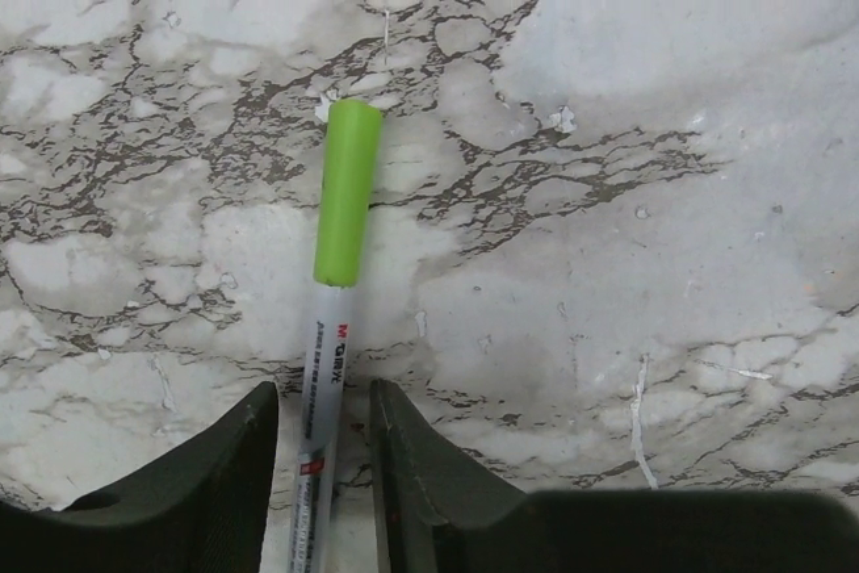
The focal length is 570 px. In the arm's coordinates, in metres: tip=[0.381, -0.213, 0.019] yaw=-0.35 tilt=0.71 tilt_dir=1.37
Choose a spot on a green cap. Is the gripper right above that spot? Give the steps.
Green cap: at (352, 117)
Going straight down, the gripper lands at: (324, 393)
Error right in the picture: about 0.009 m
Error up in the picture: about 0.067 m
Picture right, in the arm's axes = (cos(yaw), sin(yaw)) = (cos(-0.35), sin(-0.35)) = (0.939, -0.343)
Picture up, in the arm's axes = (-sin(yaw), cos(yaw)) = (0.343, 0.939)
Move = error right * picture right + error up * picture up = 0.009 * (0.939, -0.343) + 0.067 * (0.343, 0.939) = (0.031, 0.060) m
New position = tip + move = (0.381, -0.213) + (0.031, 0.060) = (0.412, -0.153) m
Distance to move = sqrt(0.031^2 + 0.060^2) = 0.068 m
Lined up (within 0.02 m)? 0.068 >= 0.02, so no
